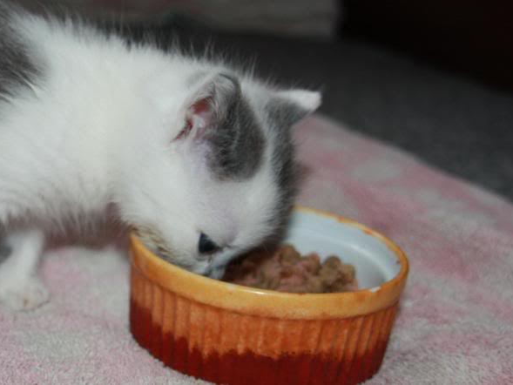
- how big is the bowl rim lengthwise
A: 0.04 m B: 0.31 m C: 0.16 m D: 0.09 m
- D
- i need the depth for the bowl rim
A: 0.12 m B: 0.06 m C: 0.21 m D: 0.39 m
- D
